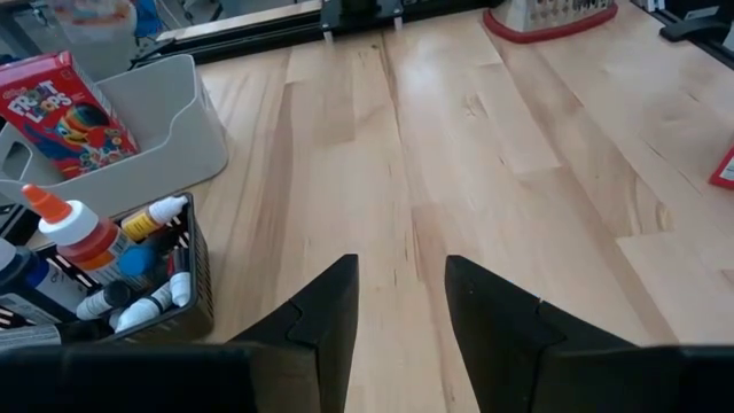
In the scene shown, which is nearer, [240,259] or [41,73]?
[240,259]

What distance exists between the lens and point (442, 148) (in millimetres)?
361

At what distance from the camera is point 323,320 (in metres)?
0.067

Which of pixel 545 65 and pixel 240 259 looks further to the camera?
pixel 545 65

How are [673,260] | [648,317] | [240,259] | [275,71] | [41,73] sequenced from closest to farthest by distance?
[648,317] < [673,260] < [240,259] < [41,73] < [275,71]

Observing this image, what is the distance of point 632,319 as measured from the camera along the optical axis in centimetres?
22.6

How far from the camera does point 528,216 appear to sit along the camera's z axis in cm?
29.1

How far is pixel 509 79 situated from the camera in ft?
1.378

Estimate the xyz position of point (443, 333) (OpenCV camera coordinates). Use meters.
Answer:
(0.047, 0.080, 0.240)

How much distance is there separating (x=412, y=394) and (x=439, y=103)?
301 mm

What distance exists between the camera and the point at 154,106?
0.416 m

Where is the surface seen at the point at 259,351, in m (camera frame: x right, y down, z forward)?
(-0.011, 0.014, 0.037)

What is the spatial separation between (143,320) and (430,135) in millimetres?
289

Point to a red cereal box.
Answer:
[63,114]

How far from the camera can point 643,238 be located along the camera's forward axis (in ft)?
0.856

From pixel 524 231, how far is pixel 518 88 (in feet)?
0.651

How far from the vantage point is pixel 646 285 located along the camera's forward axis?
0.239 meters

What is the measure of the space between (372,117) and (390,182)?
0.109 metres
